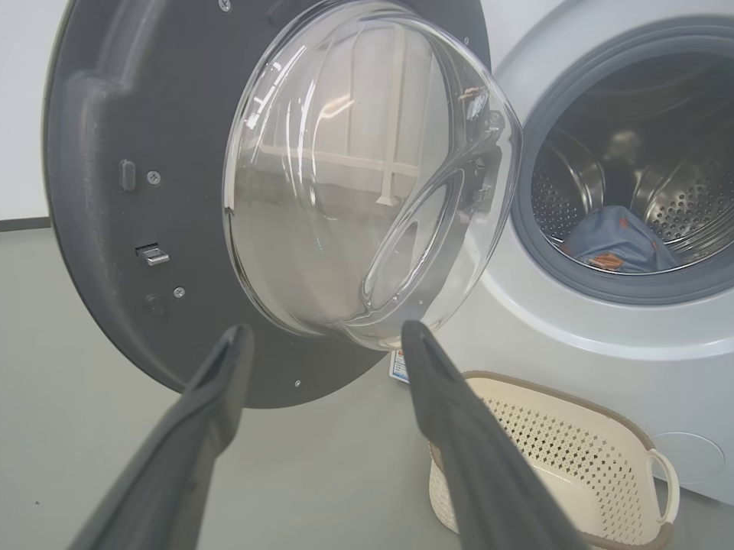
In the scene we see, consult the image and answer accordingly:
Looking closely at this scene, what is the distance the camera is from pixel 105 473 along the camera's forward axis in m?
0.554

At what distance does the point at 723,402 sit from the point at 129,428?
90.2 centimetres

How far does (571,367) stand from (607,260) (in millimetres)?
175

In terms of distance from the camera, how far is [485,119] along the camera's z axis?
0.317 meters

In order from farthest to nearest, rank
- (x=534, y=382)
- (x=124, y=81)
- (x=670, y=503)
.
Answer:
(x=534, y=382) > (x=670, y=503) > (x=124, y=81)

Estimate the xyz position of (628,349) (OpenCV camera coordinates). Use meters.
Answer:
(0.366, 0.105, 0.550)

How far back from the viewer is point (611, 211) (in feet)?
2.011

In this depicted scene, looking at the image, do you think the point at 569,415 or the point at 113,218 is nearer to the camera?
the point at 113,218

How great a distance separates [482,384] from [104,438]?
649mm

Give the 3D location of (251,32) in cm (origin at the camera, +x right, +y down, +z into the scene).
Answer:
(-6.6, -14.1, 20.6)

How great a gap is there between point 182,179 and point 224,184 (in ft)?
0.088

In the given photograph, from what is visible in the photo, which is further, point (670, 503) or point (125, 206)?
point (670, 503)

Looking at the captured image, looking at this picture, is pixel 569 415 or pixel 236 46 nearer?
pixel 236 46

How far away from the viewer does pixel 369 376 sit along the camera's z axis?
77.9 centimetres

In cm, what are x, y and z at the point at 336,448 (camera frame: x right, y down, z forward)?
(-5.3, 29.5, 63.4)

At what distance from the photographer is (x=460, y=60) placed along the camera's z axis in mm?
286

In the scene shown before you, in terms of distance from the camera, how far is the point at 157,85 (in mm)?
183

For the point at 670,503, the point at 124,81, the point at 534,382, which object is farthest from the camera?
the point at 534,382

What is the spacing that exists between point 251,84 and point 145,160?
7.7 centimetres

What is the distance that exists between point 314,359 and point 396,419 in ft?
1.260

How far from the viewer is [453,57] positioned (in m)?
0.282

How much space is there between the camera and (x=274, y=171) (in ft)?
0.786

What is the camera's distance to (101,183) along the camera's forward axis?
183 mm
